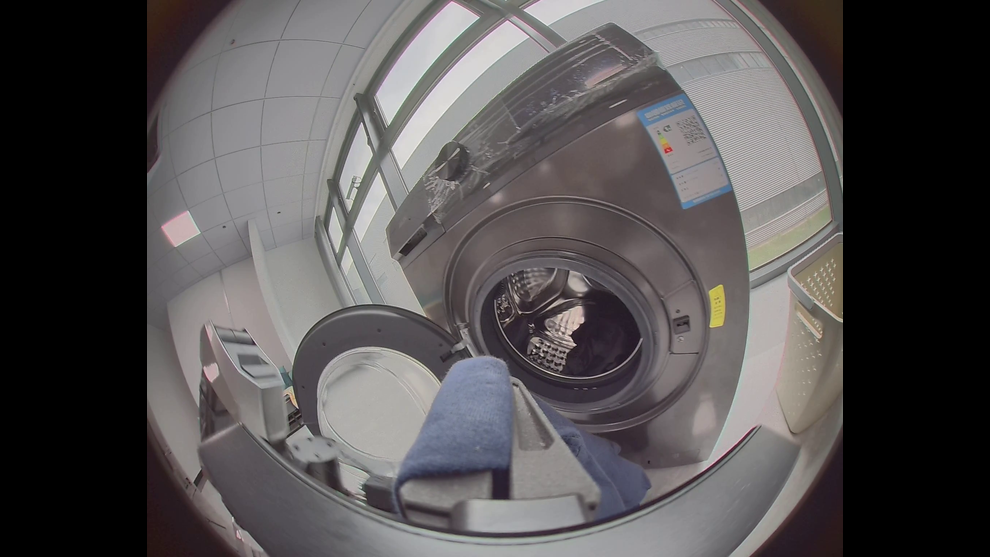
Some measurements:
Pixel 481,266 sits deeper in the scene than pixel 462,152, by 0.077 m.
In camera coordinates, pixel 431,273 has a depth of 0.392 m.
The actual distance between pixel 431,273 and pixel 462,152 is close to 0.247 m.
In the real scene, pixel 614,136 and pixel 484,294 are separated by 0.293 m, point to point.
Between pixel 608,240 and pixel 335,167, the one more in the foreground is pixel 608,240.
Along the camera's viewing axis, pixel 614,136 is 0.148 m out.
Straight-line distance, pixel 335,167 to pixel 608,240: 3.568 m.
